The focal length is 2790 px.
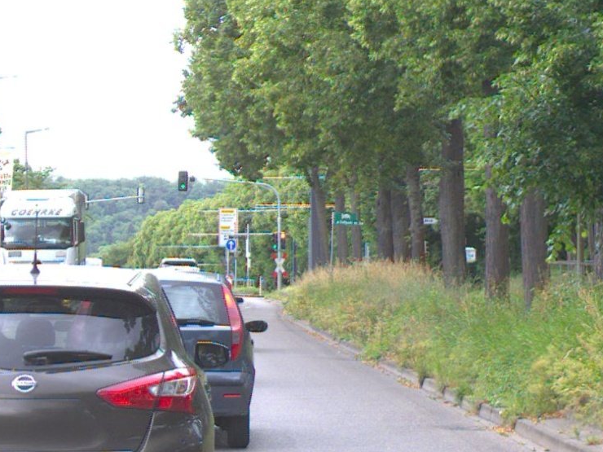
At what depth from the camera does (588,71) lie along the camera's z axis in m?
33.2

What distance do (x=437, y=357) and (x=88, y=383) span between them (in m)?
27.3

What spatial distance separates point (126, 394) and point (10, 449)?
22.9 inches

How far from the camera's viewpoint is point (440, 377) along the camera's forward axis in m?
36.6

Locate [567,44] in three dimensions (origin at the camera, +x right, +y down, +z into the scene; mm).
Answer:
(3223, -2180, 34004)

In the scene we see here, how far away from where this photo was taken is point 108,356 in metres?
12.6

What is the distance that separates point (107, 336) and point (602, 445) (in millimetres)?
10762

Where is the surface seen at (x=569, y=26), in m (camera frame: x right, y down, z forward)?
(3.25, -2.40, 34.12)

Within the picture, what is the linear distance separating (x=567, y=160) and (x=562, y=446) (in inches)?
418

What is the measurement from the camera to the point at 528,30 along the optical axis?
132 feet

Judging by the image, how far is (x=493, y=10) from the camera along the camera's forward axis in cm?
3948

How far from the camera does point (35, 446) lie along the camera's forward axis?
40.9ft

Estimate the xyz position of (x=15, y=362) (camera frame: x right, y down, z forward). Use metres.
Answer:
(-1.30, 0.62, 12.65)

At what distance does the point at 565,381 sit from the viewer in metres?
26.2

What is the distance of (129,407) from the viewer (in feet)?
41.0

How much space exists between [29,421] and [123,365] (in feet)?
1.65

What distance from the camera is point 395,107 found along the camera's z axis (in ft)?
198

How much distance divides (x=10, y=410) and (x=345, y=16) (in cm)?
3876
